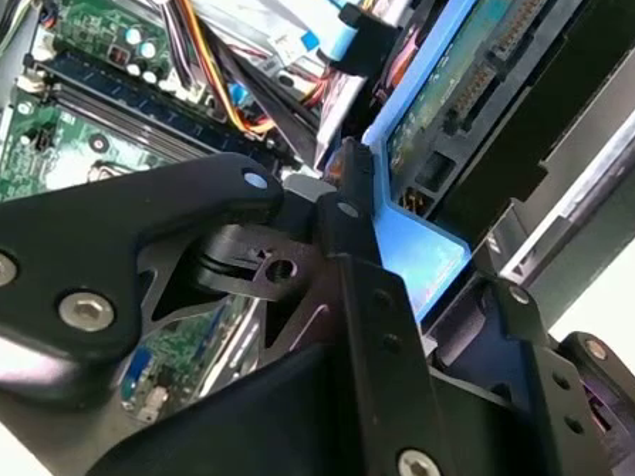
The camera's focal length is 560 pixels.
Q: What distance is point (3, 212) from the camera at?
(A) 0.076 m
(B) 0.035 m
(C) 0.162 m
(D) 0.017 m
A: A
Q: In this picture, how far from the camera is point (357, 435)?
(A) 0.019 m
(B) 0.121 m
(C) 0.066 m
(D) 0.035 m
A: C
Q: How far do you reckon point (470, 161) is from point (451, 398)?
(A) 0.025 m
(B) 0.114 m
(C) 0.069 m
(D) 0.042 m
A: C
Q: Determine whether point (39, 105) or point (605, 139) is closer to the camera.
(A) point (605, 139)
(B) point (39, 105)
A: A
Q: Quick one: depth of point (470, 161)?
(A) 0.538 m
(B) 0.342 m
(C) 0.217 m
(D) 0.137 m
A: D
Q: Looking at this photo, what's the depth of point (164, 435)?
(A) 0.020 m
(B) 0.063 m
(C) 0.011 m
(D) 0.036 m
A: B
